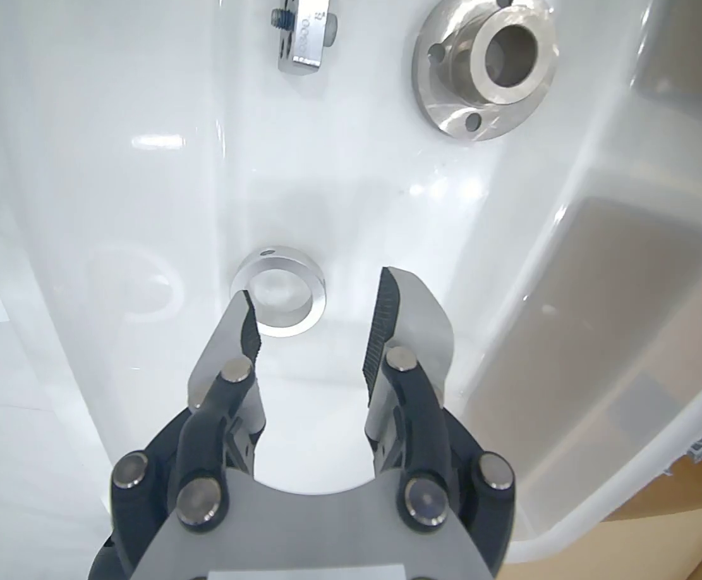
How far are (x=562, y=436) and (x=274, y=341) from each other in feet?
0.512

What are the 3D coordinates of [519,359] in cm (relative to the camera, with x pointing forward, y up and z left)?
(17.0, -3.9, -9.1)

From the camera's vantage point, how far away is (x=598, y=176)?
131 millimetres

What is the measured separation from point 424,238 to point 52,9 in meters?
0.190

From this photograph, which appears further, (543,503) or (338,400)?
(338,400)

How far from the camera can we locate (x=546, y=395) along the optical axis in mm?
150

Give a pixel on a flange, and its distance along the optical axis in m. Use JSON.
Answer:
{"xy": [484, 80], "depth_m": 0.109}

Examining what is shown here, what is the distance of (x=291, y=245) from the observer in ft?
0.525

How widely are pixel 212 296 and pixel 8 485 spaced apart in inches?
12.14

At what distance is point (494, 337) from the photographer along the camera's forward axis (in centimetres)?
19.1

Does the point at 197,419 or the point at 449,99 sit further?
the point at 449,99

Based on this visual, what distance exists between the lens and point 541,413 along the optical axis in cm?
15.2

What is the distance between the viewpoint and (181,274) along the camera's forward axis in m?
0.162

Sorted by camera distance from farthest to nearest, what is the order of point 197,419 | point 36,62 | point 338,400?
point 338,400 → point 36,62 → point 197,419

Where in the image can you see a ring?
[277, 296]

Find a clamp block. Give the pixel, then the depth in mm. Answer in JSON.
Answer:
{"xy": [306, 28], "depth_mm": 96}

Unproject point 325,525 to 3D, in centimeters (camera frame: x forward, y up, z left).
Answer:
(5.4, -4.2, 0.5)

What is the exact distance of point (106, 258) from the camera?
0.153m

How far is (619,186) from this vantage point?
0.122 m

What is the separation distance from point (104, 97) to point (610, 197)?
0.715 ft
